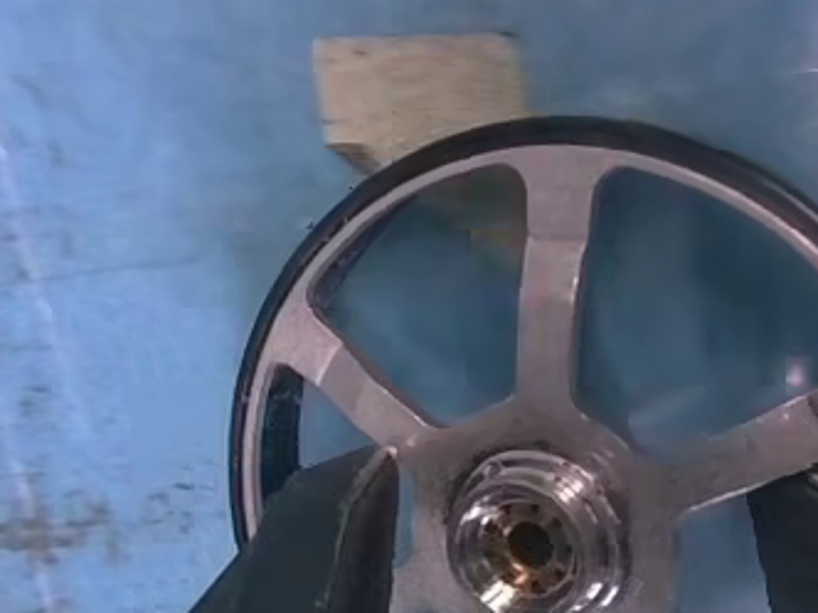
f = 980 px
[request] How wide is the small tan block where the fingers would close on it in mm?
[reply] 12 mm.
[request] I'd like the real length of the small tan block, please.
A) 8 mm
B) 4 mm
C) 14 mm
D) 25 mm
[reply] D
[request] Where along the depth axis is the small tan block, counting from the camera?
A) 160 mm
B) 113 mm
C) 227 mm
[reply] B
